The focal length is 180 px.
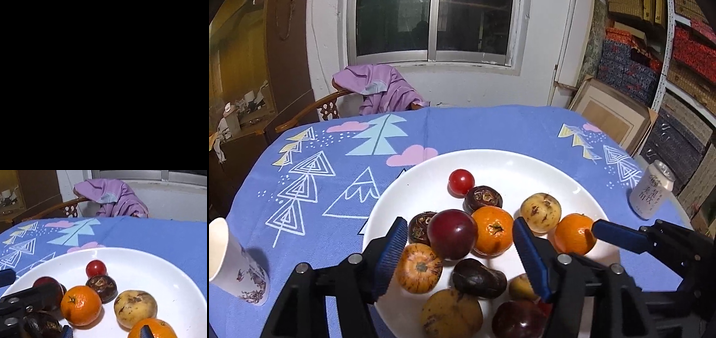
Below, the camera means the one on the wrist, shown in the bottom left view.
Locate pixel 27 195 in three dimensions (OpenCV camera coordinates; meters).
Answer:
(-0.497, -0.406, 1.060)

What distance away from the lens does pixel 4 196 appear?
4.675 feet

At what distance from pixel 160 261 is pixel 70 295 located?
13.2cm

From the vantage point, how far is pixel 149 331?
0.333 feet

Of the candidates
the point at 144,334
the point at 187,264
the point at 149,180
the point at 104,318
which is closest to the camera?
the point at 144,334

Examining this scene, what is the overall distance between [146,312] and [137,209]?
687 mm

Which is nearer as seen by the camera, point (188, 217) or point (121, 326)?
point (121, 326)

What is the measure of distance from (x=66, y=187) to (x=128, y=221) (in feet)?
3.549

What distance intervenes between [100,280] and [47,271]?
0.093 m

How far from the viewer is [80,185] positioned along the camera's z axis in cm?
103.5

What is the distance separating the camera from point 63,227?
46.4 cm

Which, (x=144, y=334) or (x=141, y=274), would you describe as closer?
(x=144, y=334)

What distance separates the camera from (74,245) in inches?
14.82

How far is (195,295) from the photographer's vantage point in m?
0.178

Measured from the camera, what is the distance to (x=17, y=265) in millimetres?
344

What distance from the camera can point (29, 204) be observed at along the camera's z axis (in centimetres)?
109.3

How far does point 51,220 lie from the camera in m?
0.540

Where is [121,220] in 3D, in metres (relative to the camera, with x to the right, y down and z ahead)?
(0.046, -0.088, 0.447)

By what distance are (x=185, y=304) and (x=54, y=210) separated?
99.8 centimetres

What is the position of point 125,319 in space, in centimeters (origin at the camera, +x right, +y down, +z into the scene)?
(2.1, 6.3, 16.2)

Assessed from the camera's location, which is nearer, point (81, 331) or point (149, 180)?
point (81, 331)

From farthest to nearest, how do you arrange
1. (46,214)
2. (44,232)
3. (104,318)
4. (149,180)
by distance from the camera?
(149,180), (46,214), (44,232), (104,318)

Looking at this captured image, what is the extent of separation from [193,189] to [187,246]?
3.130 ft
